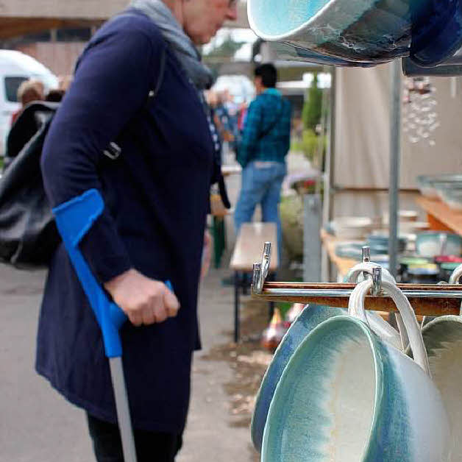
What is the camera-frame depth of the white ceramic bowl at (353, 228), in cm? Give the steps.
Edge pixels: (328, 227), (372, 226)
True size across the view ~ 22.8 cm
Size in the image = sqrt((372 - 328)**2 + (227 - 226)**2) = 44 px
Focal length ~ 790 px
Distance = focal length * true size / size in the image = 790 * 22.8 / 44 = 409.4 cm
